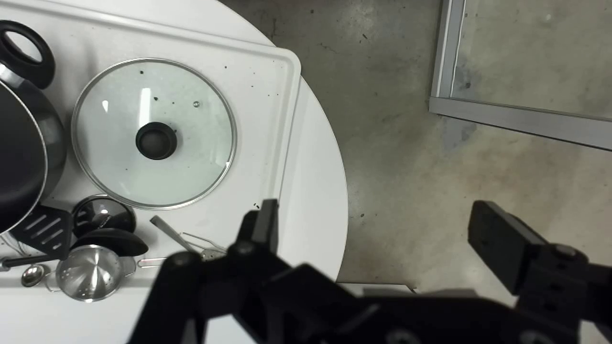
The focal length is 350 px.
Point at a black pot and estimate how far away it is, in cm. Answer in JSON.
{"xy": [32, 141], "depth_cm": 52.1}
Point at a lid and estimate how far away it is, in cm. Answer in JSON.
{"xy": [154, 124], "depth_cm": 50.8}
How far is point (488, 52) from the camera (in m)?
1.356
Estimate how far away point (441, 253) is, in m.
1.565
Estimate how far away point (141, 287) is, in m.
0.594
